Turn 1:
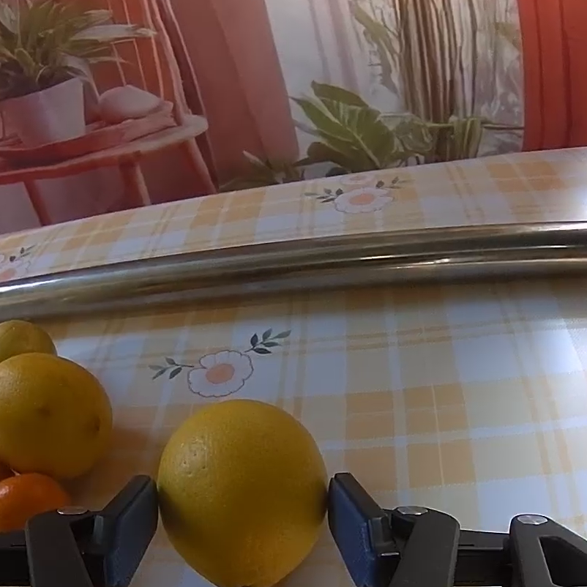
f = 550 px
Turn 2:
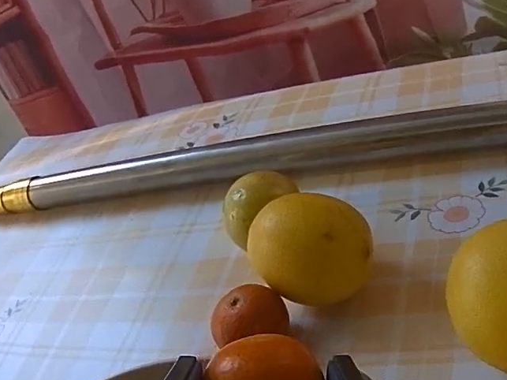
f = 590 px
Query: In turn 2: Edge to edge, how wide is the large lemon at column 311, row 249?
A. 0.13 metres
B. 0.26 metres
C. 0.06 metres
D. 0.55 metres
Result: C. 0.06 metres
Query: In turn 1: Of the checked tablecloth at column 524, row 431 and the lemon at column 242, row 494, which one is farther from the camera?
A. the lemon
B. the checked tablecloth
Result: B. the checked tablecloth
